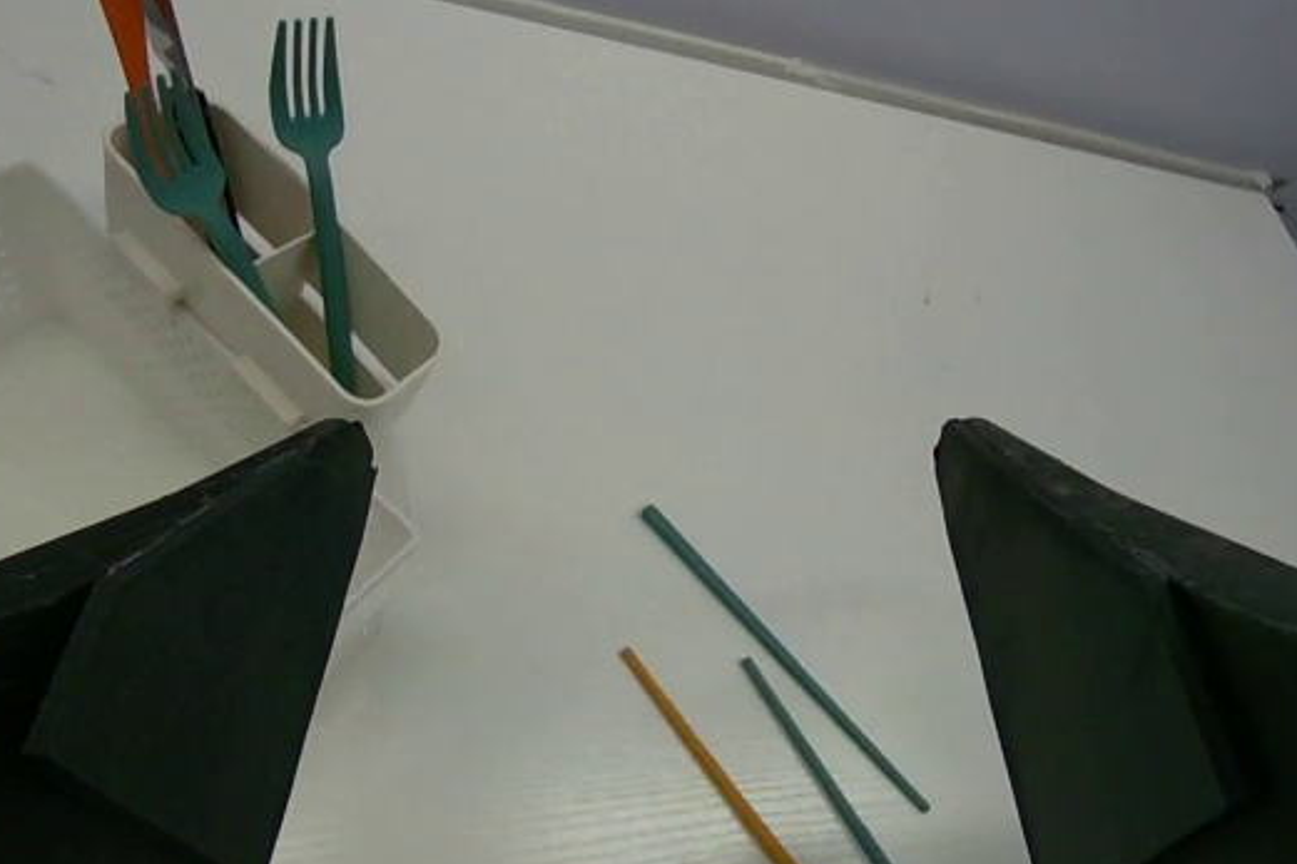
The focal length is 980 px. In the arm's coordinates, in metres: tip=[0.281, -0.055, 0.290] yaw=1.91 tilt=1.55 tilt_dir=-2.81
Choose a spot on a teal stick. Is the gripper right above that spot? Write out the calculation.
Teal stick: pixel (650, 514)
Where the gripper would land: (393, 816)
Error right in the picture ≈ 0.096 m
Error up in the picture ≈ 0.139 m
Picture right, in the arm's axes = (cos(yaw), sin(yaw)) = (cos(1.91), sin(1.91)) = (-0.333, 0.943)
Picture up, in the arm's axes = (-sin(yaw), cos(yaw)) = (-0.943, -0.333)
Move = error right · picture right + error up · picture up = 0.096 · (-0.333, 0.943) + 0.139 · (-0.943, -0.333) = (-0.163, 0.044) m
Target = tip + move = (0.281, -0.055) + (-0.163, 0.044) = (0.118, -0.011) m
Distance to move = √((-0.163)² + 0.044²) = 0.169 m
Lined up (within 0.02 m)? 0.169 ≥ 0.02, so no
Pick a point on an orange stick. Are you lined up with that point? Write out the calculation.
Orange stick: pixel (728, 790)
Where the gripper would land: (393, 816)
Error right in the picture ≈ 0.135 m
Error up in the picture ≈ 0.019 m
Picture right, in the arm's axes = (cos(yaw), sin(yaw)) = (cos(1.91), sin(1.91)) = (-0.333, 0.943)
Picture up, in the arm's axes = (-sin(yaw), cos(yaw)) = (-0.943, -0.333)
Move = error right · picture right + error up · picture up = 0.135 · (-0.333, 0.943) + 0.019 · (-0.943, -0.333) = (-0.063, 0.121) m
Target = tip + move = (0.281, -0.055) + (-0.063, 0.121) = (0.218, 0.066) m
Distance to move = √((-0.063)² + 0.121²) = 0.136 m
Lined up (within 0.02 m)? 0.136 ≥ 0.02, so no
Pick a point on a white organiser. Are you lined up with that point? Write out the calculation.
White organiser: pixel (75, 372)
Where the gripper would land: (393, 816)
Error right in the picture ≈ -0.159 m
Error up in the picture ≈ 0.155 m
Picture right, in the arm's axes = (cos(yaw), sin(yaw)) = (cos(1.91), sin(1.91)) = (-0.333, 0.943)
Picture up, in the arm's axes = (-sin(yaw), cos(yaw)) = (-0.943, -0.333)
Move = error right · picture right + error up · picture up = -0.159 · (-0.333, 0.943) + 0.155 · (-0.943, -0.333) = (-0.093, -0.202) m
Target = tip + move = (0.281, -0.055) + (-0.093, -0.202) = (0.188, -0.257) m
Distance to move = √((-0.093)² + (-0.202)²) = 0.222 m
Lined up (within 0.02 m)? 0.222 ≥ 0.02, so no
